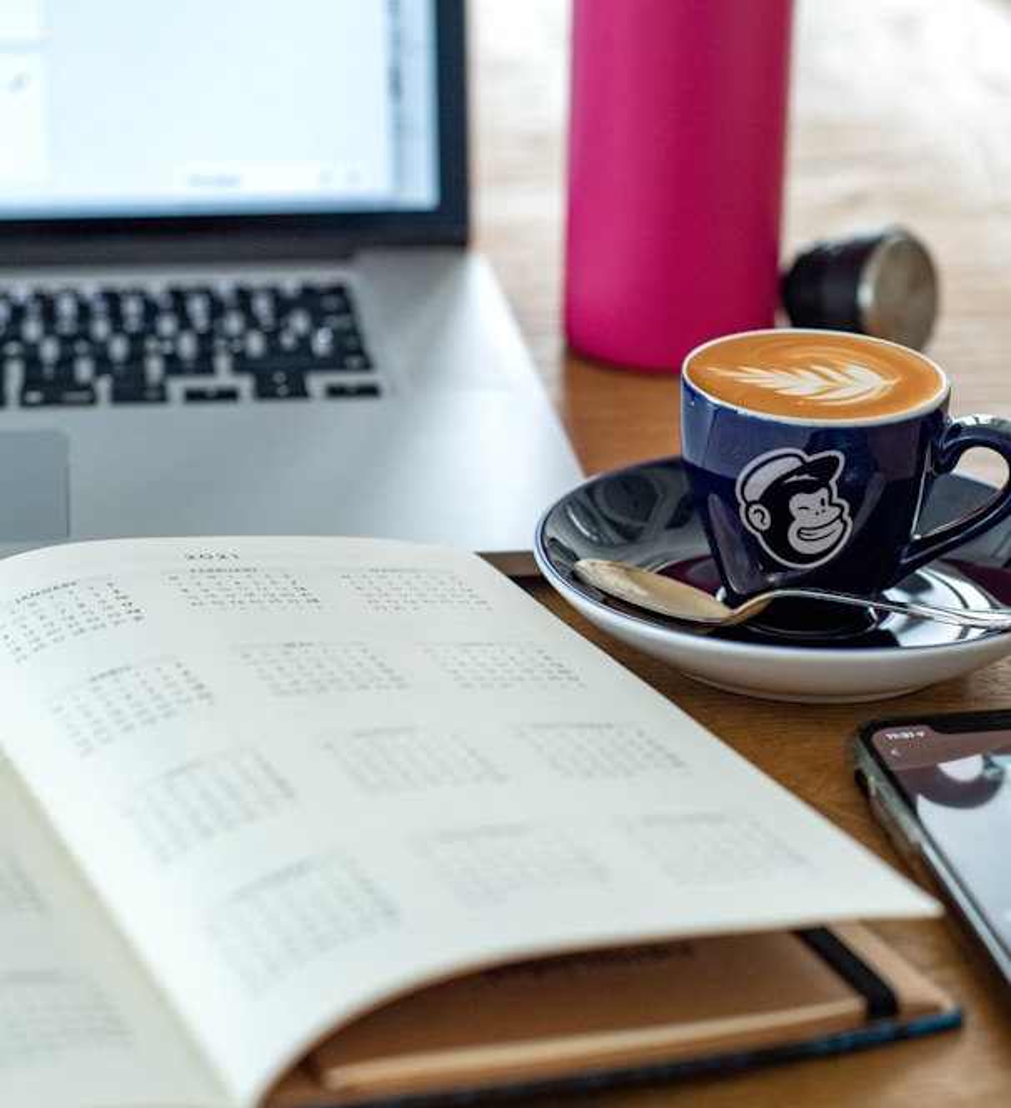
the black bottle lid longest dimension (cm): 6.0
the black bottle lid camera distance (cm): 97.9
